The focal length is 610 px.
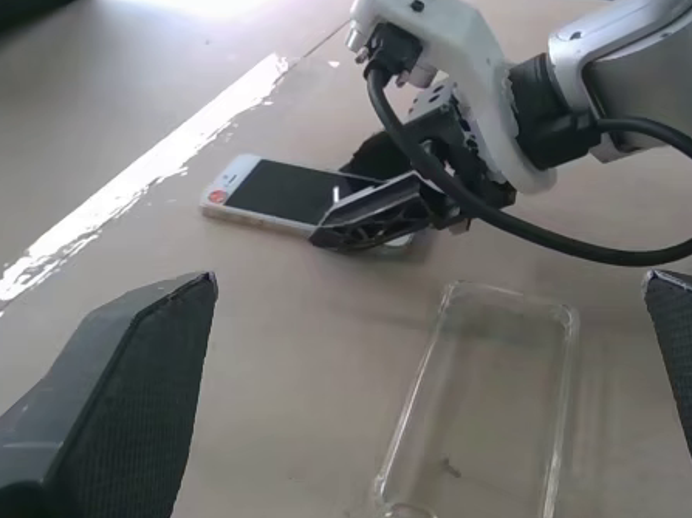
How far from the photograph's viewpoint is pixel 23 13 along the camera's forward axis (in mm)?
516

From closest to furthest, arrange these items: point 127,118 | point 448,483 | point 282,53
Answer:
1. point 448,483
2. point 127,118
3. point 282,53

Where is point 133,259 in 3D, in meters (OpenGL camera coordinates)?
(-0.102, 0.000, -0.300)

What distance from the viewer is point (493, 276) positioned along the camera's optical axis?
29.1 cm

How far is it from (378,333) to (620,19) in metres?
0.158

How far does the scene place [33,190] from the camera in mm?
346

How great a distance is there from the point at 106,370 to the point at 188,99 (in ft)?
1.277

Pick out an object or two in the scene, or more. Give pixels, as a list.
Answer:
- clear plastic phone case (476, 425)

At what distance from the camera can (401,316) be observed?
0.274m

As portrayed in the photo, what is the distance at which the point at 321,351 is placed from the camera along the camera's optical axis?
10.21 inches

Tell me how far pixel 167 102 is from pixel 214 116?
4.1 centimetres

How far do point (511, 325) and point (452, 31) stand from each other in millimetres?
127

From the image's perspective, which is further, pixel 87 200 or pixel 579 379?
pixel 87 200

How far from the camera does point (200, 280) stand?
9.6 cm

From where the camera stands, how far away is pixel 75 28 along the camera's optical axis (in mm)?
533

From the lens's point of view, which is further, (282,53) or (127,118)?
(282,53)

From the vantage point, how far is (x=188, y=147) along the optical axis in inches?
14.91

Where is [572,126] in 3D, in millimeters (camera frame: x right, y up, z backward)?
(90, 53, -238)
